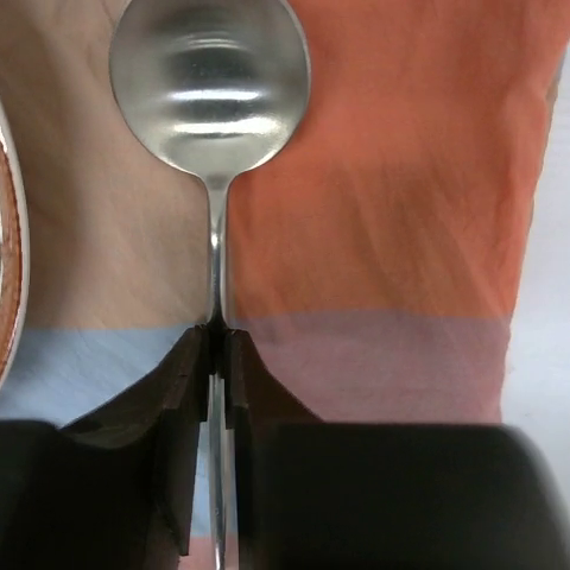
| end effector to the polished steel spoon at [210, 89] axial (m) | 0.034 |
